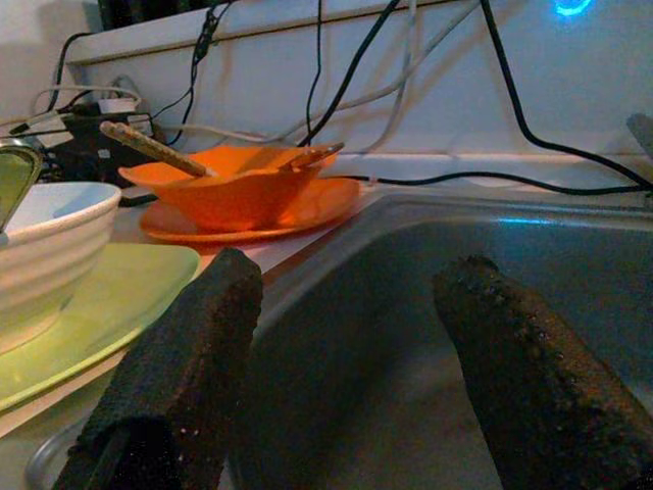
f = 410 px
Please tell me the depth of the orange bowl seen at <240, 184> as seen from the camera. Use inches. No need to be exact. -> The orange bowl seen at <240, 184> sits about 12 inches away.
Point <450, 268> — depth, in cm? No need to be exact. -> Roughly 10 centimeters from the viewpoint.
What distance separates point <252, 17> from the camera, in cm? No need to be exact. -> About 49 centimeters from the camera.
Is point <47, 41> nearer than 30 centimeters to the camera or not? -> No
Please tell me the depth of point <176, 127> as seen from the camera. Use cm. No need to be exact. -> It's 62 centimeters away.
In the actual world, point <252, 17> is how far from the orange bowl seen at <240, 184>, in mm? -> That's roughly 296 millimeters.
